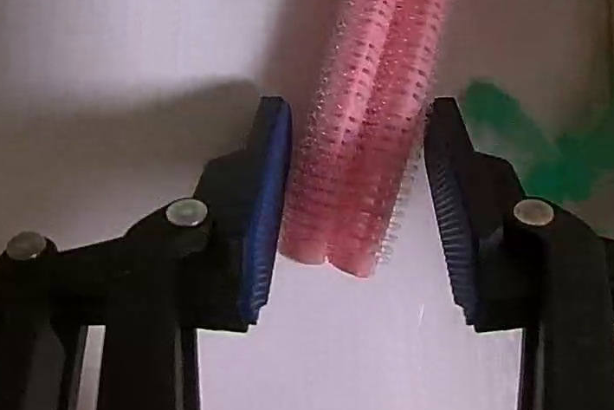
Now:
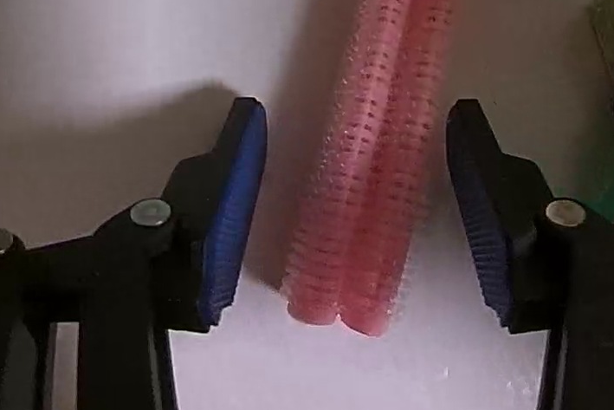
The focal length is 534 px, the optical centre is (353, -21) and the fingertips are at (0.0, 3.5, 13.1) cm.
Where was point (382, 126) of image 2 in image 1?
[379, 70]
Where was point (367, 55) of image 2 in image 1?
[367, 0]
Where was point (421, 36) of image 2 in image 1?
out of view
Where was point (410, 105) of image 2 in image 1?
[408, 51]
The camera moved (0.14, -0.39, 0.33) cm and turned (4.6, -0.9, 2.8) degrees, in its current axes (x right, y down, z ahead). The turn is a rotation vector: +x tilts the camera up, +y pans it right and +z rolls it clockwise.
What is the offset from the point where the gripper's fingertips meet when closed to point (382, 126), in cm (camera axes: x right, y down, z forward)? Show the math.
Same point in image 1: (379, 70)
Lens distortion: too large to triangulate
Estimated depth ≈ 12.0 cm
Right of the camera = (x - centre x) × depth / focal length = (382 - 353) × 12.0 / 534 = 0.7 cm
Down from the camera = (y - centre y) × depth / focal length = (126 - (-21)) × 12.0 / 534 = 3.3 cm
From the fingertips = (right, down, depth) - fingertips = (0.7, 3.3, 12.0) - (0.0, 3.5, 13.1) = (0.7, -0.2, -1.1) cm
Is that point where the fingertips would close? yes
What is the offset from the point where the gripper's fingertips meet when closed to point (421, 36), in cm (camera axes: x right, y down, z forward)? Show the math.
Same point in image 1: out of view, so can't triangulate
Estimated depth ≈ 13.1 cm
Right of the camera = (x - centre x) × depth / focal length = (421 - 353) × 13.1 / 534 = 1.7 cm
Down from the camera = (y - centre y) × depth / focal length = (36 - (-21)) × 13.1 / 534 = 1.4 cm
From the fingertips = (right, down, depth) - fingertips = (1.7, 1.4, 13.1) - (0.0, 3.5, 13.1) = (1.7, -2.1, 0.0) cm
Is that point where the fingertips would close? no
